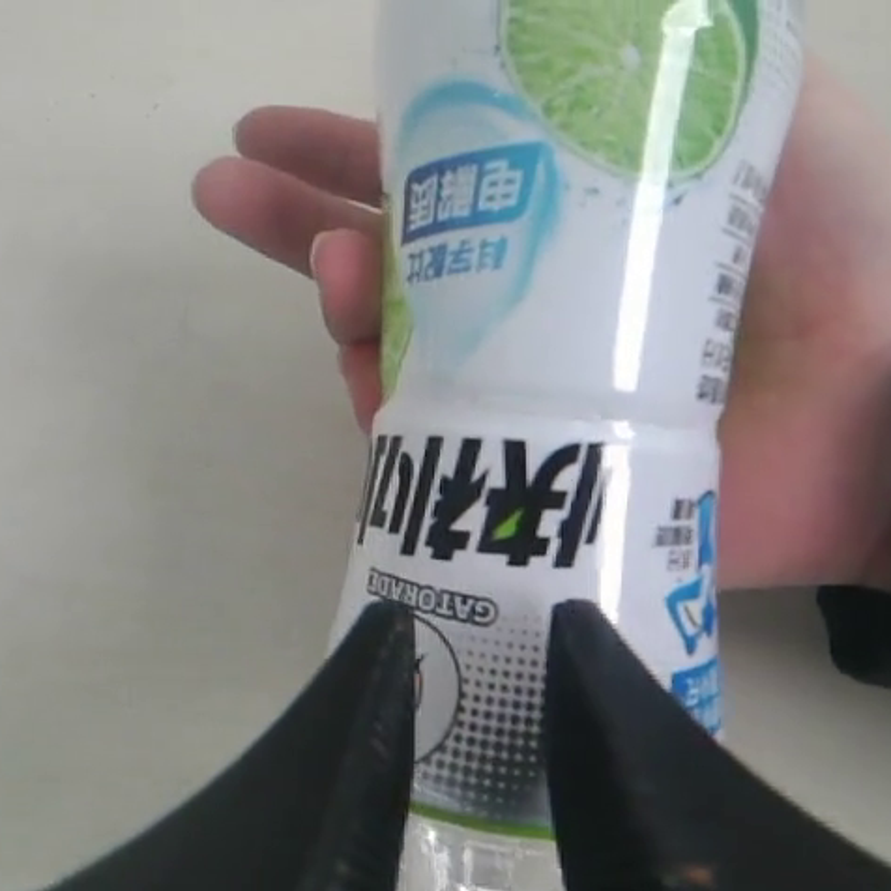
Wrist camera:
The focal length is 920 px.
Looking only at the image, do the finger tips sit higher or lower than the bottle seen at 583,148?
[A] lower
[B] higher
[A]

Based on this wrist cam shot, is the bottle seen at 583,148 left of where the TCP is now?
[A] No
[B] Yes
[A]

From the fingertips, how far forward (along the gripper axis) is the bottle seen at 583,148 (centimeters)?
1.6 cm

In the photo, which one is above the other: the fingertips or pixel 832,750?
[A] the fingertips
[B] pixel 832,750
[A]

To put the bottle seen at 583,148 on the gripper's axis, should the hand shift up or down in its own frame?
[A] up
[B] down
[A]

